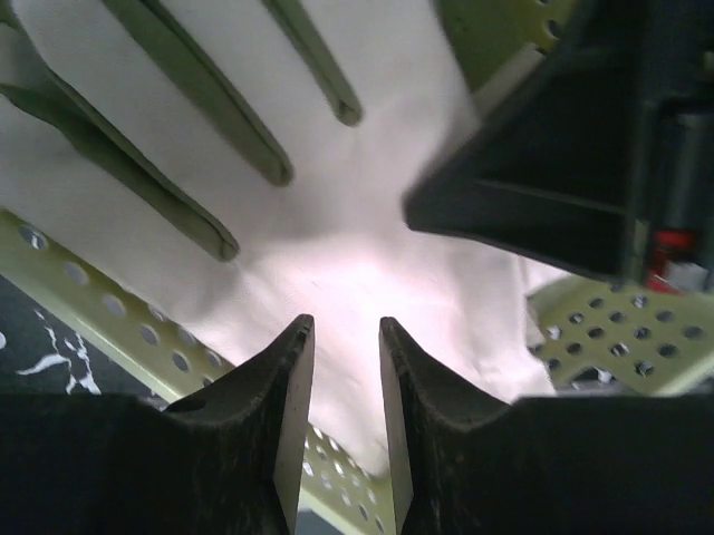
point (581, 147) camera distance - 12.3 cm.
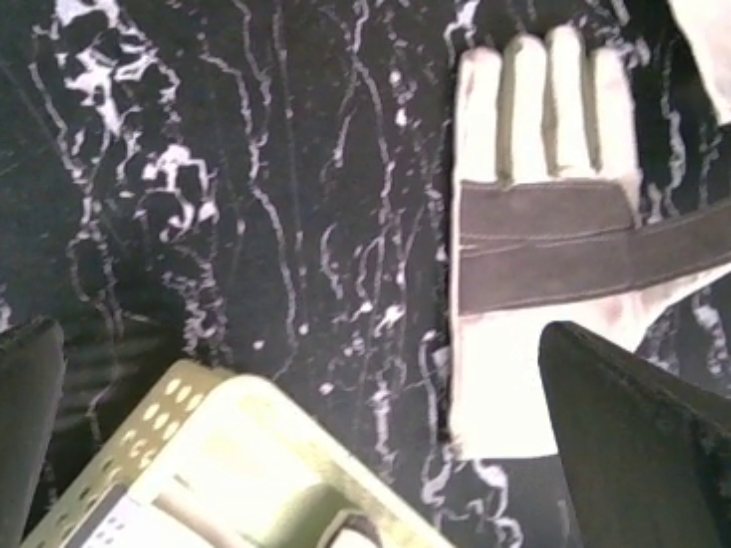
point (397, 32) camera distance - 42.5 cm.
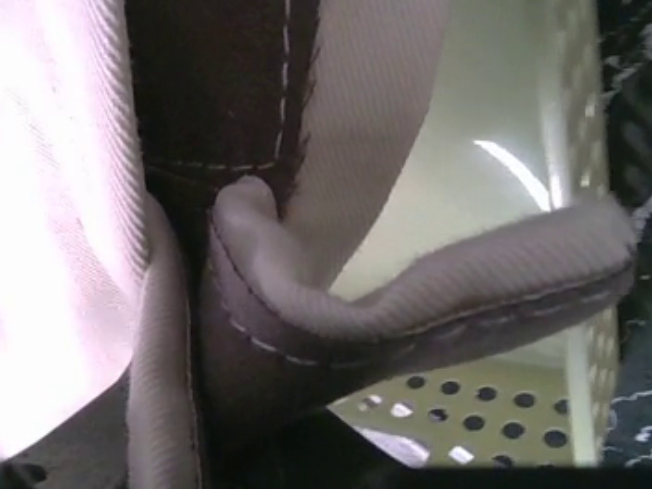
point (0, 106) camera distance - 12.0 cm.
